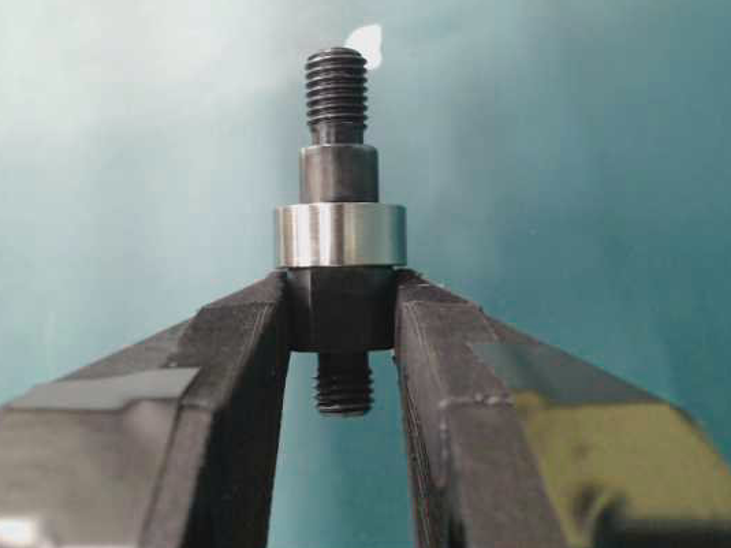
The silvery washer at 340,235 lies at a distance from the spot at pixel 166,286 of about 7.7 cm.
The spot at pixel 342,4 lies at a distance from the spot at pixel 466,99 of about 3.8 cm.
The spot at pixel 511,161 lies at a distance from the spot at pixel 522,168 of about 0.3 cm.
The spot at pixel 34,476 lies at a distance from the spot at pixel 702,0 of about 18.8 cm.
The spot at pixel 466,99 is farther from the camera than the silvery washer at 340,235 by 6.1 cm.
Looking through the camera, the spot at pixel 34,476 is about 6.7 cm away.
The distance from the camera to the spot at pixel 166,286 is 21.3 cm.
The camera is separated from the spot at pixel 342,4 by 21.5 cm.
